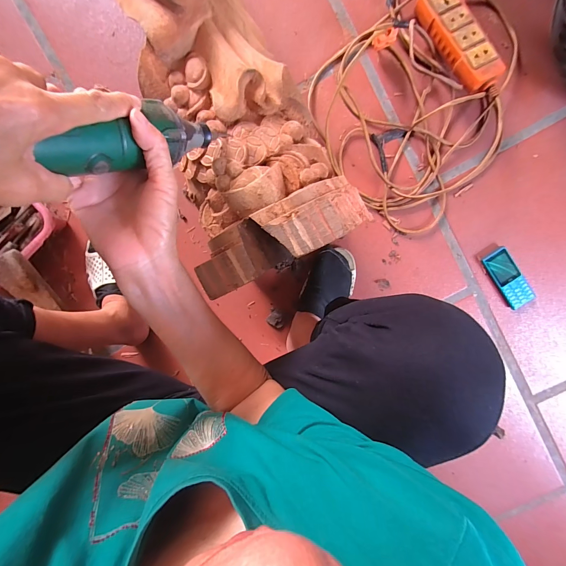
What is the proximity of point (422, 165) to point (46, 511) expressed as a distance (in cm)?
68.6

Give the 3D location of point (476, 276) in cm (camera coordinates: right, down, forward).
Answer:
(39.6, -1.5, 63.1)

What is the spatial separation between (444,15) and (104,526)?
30.79 inches

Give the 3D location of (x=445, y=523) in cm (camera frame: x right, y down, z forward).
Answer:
(8.3, 12.4, 16.4)

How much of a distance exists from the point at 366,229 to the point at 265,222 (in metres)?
0.342

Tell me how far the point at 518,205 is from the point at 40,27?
99.0 centimetres

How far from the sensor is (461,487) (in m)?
0.710

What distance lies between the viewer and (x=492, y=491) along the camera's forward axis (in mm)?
721

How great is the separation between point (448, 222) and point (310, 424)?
0.531m

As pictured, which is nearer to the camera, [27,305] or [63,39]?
[27,305]

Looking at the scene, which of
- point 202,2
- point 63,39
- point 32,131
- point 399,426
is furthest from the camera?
point 63,39

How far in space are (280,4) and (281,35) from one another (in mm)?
53

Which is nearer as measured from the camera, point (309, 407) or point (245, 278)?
point (309, 407)

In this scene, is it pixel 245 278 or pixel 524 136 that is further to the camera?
pixel 524 136

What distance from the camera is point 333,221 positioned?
0.327 metres

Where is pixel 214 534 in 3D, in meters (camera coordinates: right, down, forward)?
(-0.045, 0.165, 0.205)

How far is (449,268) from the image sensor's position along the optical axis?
0.631 metres

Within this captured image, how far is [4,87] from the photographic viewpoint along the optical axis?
147mm

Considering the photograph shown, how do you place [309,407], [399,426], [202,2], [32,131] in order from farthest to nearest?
[202,2]
[309,407]
[399,426]
[32,131]

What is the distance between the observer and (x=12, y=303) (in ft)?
1.047

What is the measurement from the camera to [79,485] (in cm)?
21.8

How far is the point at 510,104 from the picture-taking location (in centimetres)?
57.6

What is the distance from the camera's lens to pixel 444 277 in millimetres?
636
